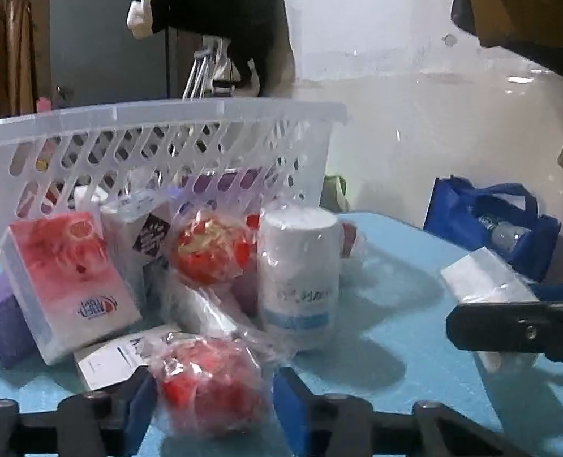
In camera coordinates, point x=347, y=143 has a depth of 113.8 cm.
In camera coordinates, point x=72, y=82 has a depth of 226.7 cm.
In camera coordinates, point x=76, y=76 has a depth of 227.0 cm.
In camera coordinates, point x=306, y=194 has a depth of 31.6 cm.
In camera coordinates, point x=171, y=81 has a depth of 260.7 cm.
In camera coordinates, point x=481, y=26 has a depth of 49.6 cm.
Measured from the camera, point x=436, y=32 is 80.1 cm away.
